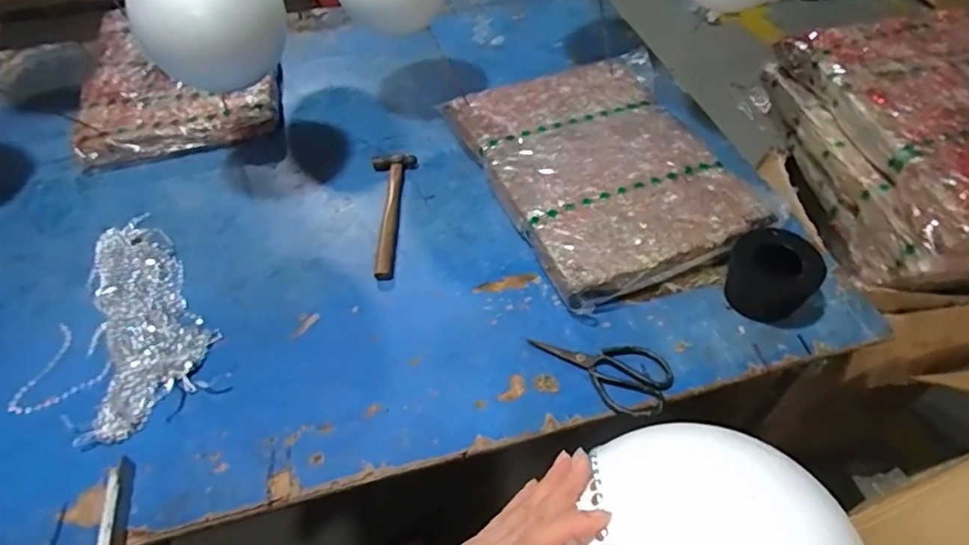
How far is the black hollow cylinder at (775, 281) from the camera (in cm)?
79.8
